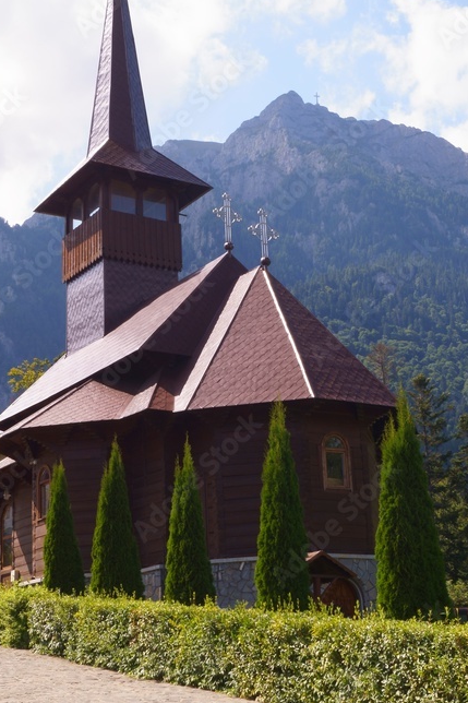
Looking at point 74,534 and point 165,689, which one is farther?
point 74,534

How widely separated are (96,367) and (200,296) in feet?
11.6

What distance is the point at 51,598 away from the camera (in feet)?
59.8

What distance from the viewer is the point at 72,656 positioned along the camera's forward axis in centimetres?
1706

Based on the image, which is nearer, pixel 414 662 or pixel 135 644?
pixel 414 662

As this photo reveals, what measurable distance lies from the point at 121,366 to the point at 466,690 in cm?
1687

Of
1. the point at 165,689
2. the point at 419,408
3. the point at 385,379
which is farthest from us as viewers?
the point at 385,379

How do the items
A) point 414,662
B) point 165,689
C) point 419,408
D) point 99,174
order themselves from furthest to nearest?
point 419,408 > point 99,174 > point 165,689 > point 414,662

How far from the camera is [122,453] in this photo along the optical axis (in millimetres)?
25326

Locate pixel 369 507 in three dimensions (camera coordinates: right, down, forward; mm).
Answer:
(3112, 3575, 22963)

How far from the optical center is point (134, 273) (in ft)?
103

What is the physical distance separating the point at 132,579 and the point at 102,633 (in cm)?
355

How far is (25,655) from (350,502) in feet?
27.1

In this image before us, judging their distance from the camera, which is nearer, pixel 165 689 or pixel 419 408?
pixel 165 689

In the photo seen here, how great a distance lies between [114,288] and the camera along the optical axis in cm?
3104

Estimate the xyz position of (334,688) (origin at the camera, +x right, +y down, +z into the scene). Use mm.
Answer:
(1246, 4176, 12417)

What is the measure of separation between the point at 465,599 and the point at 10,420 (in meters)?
22.0

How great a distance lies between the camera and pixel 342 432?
23.2 m

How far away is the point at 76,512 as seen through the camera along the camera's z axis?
2501 cm

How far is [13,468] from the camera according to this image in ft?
97.5

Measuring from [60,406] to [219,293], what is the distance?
546cm

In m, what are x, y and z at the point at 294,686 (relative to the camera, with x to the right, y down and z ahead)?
(0.78, 4.32, 12.92)

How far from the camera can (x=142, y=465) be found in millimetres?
24854
